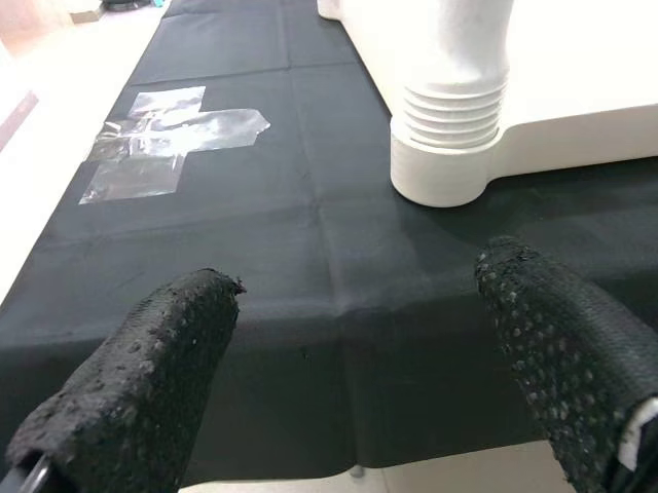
Question: What is the distance between the spot at x=363, y=97 and the socket at pixel x=447, y=154, measured point to point?
Answer: approximately 13.9 cm

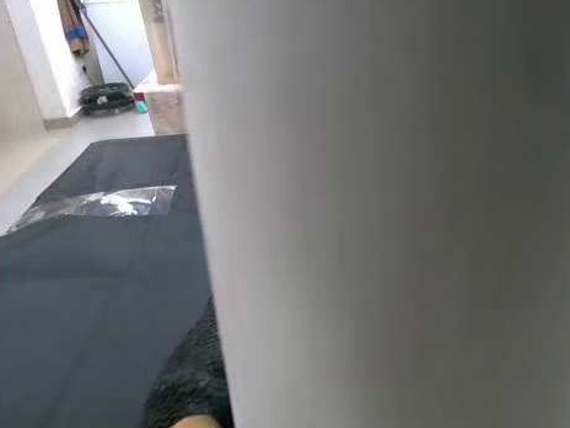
Question: What is the distance between the leg at pixel x=447, y=199 and the spot at x=154, y=108, measured point to point?
Answer: approximately 103.9 cm

